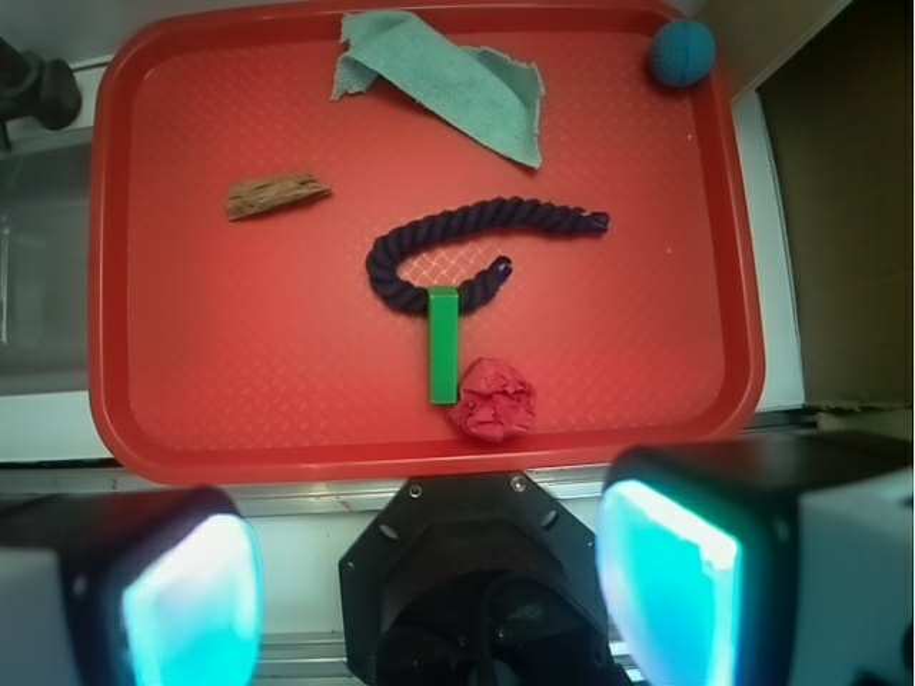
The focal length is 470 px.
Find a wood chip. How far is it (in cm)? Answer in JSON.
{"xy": [276, 196], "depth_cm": 28.4}
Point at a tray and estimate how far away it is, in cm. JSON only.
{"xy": [173, 372], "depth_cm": 28.4}
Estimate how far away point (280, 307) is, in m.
0.288
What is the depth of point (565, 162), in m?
0.299
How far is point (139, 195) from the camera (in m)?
0.293
